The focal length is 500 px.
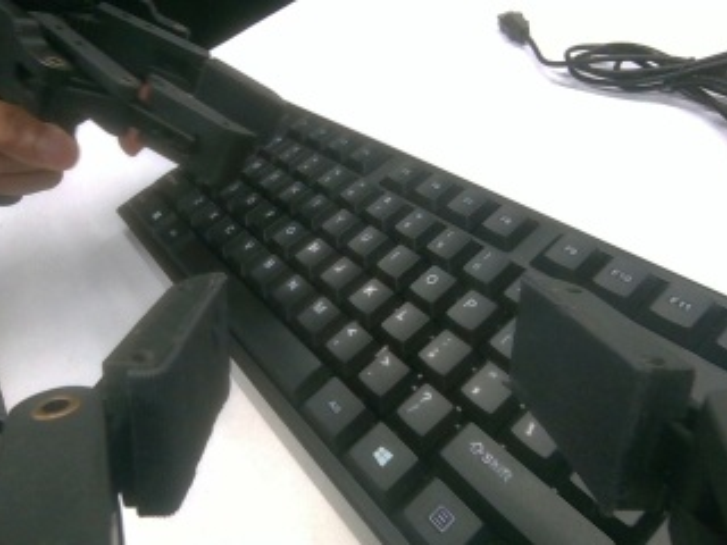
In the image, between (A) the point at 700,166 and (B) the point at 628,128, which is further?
(B) the point at 628,128

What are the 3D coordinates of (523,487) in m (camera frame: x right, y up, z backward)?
(0.043, -0.058, -0.135)

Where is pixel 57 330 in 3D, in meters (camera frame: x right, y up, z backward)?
(-0.161, -0.030, -0.247)

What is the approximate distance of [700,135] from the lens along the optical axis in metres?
0.241

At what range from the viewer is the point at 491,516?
134 mm

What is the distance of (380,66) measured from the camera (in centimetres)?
36.1

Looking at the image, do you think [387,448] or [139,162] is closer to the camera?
[387,448]

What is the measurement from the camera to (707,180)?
0.724 feet

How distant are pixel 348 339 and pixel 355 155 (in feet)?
0.361

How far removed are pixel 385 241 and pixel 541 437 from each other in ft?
0.317

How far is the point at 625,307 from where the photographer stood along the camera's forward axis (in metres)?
0.165

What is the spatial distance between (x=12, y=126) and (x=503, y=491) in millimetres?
222

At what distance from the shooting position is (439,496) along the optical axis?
0.138 metres

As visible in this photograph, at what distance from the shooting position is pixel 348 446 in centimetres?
15.7

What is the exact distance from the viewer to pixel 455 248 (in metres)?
0.195

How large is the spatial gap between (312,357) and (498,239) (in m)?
0.085
